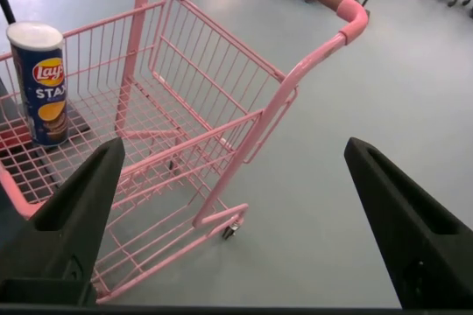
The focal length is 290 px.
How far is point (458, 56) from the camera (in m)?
2.508
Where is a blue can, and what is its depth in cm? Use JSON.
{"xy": [36, 83], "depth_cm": 42.6}
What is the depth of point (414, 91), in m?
2.020
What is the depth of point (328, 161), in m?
1.439
